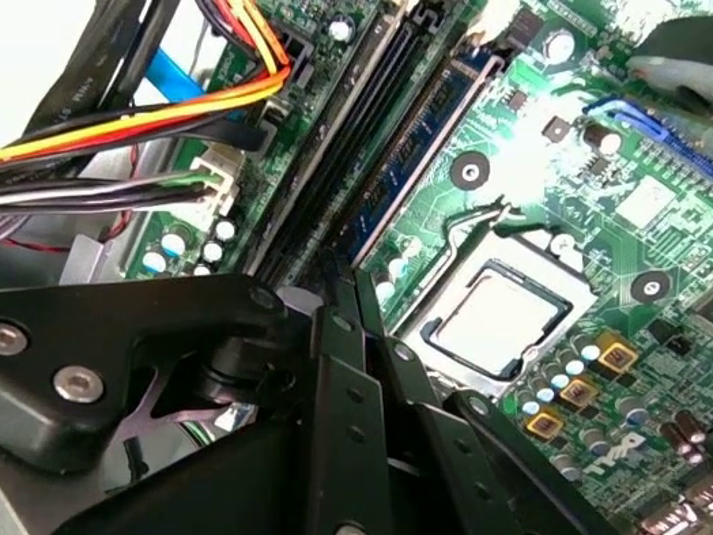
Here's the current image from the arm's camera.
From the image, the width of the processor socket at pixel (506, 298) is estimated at 0.059 meters.
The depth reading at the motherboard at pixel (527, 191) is 0.165 meters.
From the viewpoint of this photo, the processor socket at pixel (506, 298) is 0.179 meters away.
